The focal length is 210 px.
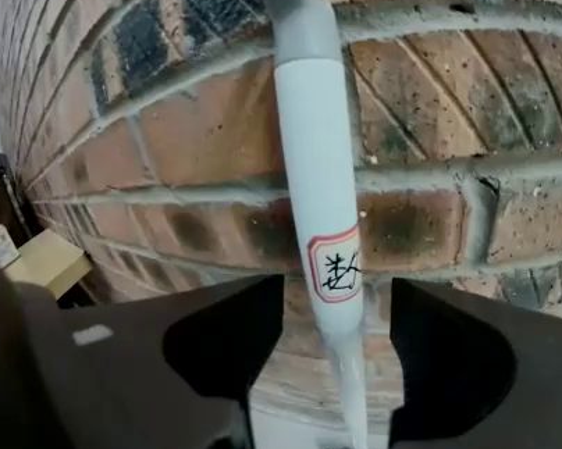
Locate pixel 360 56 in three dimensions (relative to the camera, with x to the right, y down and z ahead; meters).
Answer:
(0.025, -0.056, 0.053)

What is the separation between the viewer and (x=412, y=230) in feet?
0.273

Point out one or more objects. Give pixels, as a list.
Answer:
- brick wall (543, 100)

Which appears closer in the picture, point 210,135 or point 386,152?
point 386,152

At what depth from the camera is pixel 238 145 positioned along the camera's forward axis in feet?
0.304

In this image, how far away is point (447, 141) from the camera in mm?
56

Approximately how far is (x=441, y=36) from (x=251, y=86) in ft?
0.244

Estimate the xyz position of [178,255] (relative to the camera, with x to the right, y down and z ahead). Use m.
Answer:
(-0.083, 0.026, 0.174)

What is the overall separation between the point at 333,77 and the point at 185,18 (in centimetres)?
8.1

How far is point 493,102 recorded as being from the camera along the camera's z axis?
40 mm

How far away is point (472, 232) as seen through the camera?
7.2 cm

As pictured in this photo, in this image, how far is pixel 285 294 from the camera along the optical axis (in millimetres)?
145

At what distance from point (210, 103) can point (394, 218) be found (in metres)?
0.098

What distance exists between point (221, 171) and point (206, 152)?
0.041 feet

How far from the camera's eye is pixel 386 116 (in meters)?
0.061

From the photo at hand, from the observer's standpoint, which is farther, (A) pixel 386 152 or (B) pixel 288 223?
(B) pixel 288 223

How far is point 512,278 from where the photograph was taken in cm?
7.6

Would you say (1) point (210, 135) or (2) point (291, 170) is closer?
(2) point (291, 170)
